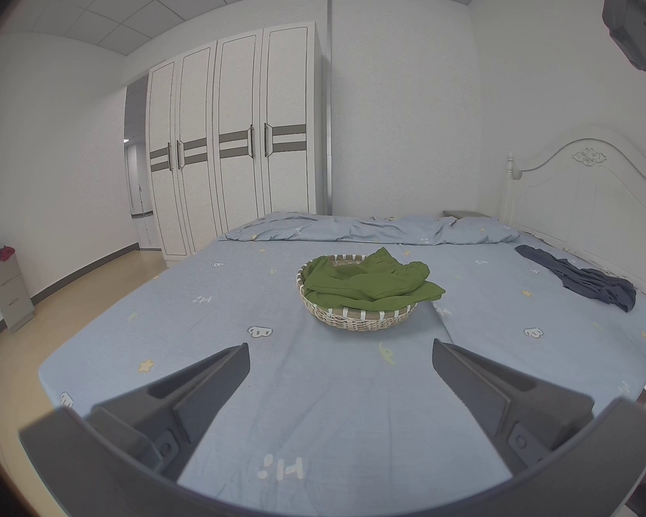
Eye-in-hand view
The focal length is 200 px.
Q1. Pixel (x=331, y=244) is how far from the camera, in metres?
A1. It's roughly 0.908 m from the lens.

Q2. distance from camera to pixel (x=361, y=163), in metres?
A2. Estimated at 1.735 m.

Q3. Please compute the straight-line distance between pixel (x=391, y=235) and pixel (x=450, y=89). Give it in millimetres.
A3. 1798 mm or so.

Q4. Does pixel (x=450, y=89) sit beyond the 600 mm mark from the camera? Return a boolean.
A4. True

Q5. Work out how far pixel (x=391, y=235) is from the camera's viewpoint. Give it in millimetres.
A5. Approximately 913 mm.

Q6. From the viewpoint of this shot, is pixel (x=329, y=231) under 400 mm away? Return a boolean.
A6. False

